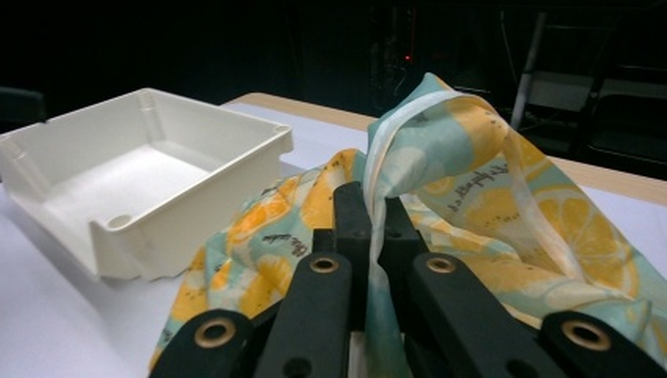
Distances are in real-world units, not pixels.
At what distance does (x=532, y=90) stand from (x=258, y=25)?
127.3 centimetres

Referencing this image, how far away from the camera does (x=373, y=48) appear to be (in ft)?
5.611

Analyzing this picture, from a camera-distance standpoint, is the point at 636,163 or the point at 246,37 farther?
the point at 246,37

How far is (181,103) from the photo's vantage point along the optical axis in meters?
0.457

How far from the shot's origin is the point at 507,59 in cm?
176.7

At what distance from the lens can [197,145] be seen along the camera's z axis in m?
0.478

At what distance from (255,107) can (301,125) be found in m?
0.154

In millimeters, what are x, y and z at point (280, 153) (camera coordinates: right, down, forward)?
(-54, -36, 355)

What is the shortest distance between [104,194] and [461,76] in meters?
2.100

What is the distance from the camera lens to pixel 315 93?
5.747 feet

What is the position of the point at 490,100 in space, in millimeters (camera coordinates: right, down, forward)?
(924, -520, 2004)

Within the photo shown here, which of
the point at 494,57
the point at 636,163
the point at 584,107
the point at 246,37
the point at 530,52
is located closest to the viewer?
the point at 636,163

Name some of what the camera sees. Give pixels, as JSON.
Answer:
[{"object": "cloth bag", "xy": [439, 166]}]

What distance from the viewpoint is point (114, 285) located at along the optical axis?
0.300m

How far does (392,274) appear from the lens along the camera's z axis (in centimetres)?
7.8

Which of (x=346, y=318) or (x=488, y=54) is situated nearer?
(x=346, y=318)

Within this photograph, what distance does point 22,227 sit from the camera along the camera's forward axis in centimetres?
37.7

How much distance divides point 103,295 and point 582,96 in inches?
67.97
